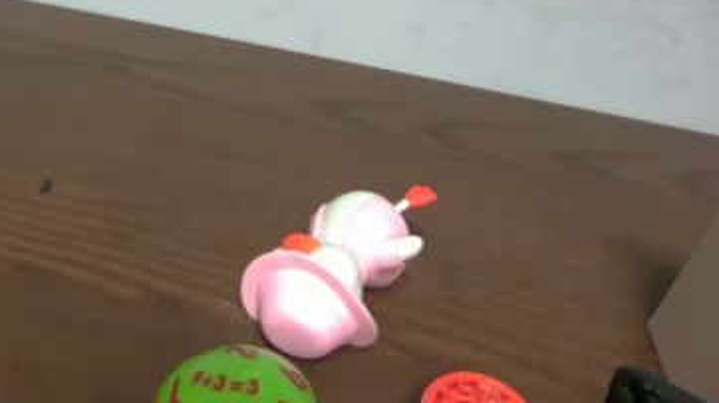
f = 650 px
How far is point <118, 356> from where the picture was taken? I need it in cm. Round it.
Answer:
29
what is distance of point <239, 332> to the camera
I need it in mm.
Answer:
320
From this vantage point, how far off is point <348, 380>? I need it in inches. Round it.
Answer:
12
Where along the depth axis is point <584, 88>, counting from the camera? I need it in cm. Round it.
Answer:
62
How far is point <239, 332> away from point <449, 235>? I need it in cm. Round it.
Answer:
16
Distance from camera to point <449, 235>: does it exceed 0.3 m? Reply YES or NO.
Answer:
YES.
